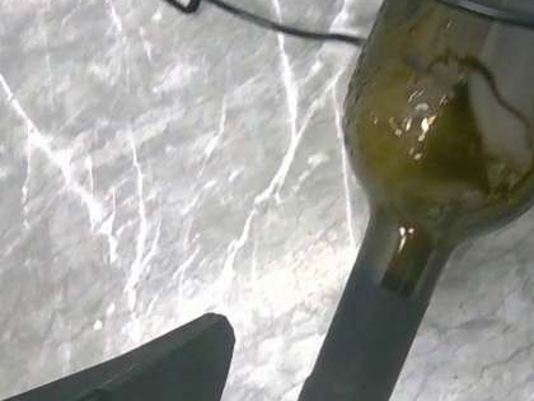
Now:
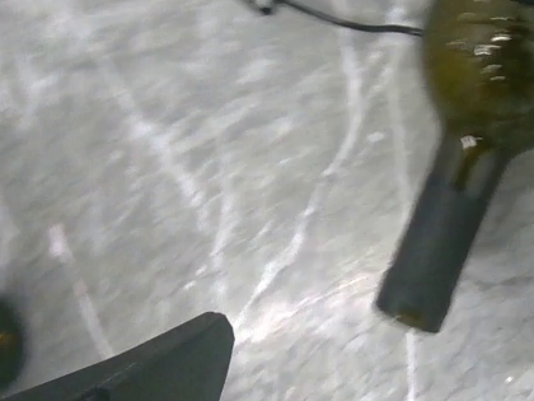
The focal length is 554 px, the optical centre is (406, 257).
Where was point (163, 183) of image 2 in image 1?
[65, 206]
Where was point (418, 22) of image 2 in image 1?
[365, 31]
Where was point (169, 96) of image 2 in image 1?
[71, 103]
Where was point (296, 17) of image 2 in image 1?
[225, 17]
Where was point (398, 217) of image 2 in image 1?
[344, 251]
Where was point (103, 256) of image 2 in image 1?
out of view
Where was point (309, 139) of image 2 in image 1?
[240, 159]
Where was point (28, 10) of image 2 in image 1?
out of view
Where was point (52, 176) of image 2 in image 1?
out of view
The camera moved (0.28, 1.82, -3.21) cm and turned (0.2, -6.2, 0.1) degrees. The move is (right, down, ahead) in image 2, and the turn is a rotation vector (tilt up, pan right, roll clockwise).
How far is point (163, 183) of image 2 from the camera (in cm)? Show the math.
Same point in image 1: (65, 206)
Lens distortion: small
With the camera's turn undone = (65, 206) rotated by (-0.2, 6.2, -0.1) degrees = (143, 211)
Parallax in y = 211 - 183 = 28 px
Pixels from centre = 211 - 257 = -46 px
Depth = (focal length * move down - pixels from centre * move ahead) / parallax = (554 * 1.82 - (-46) * (-3.21)) / 28 = (1008.28 - 147.66) / 28 = 860.62 / 28 = 30.7 cm
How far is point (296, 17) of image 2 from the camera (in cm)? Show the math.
Same point in image 1: (225, 17)
Lens distortion: small
With the camera's turn undone = (225, 17) rotated by (-0.2, 6.2, -0.1) degrees = (289, 26)
Parallax in y = 26 - 17 = 9 px, too small to triangulate
Depth by eye: about 28.6 cm
